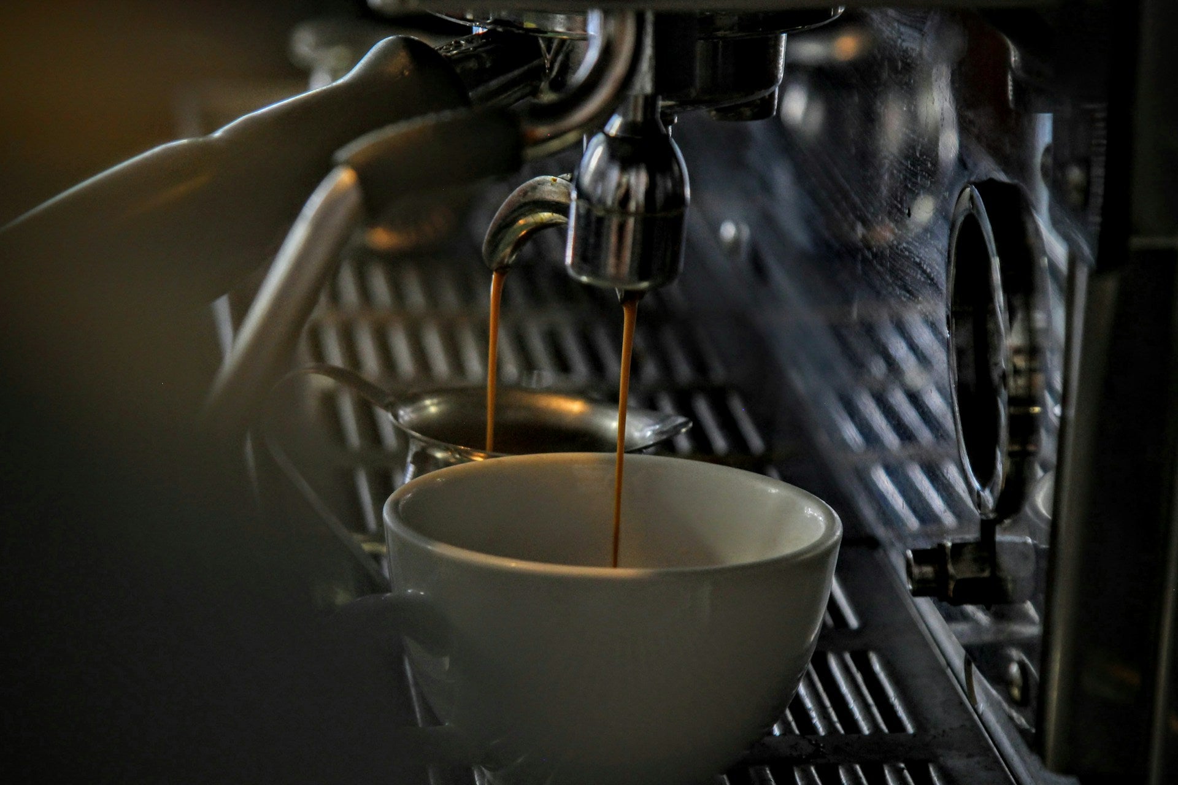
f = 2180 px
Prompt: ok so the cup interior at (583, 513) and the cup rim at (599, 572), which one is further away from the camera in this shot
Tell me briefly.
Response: It's the cup interior.

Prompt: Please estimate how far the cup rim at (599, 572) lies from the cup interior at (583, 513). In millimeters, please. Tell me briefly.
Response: Just about 69 millimetres.

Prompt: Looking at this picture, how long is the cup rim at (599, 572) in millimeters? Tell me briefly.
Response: Approximately 89 millimetres.

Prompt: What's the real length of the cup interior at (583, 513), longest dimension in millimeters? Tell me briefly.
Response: 99 millimetres.

